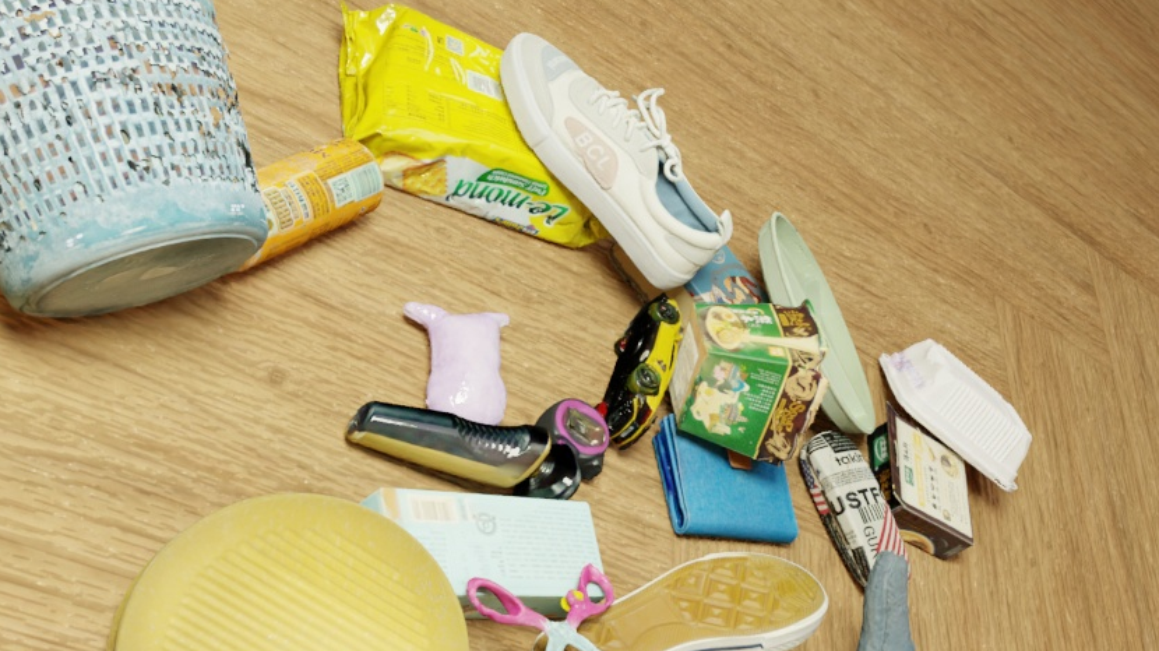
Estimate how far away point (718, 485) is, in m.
1.080
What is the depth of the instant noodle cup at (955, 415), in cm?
134.5
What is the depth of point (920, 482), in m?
1.242
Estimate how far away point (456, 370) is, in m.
0.936
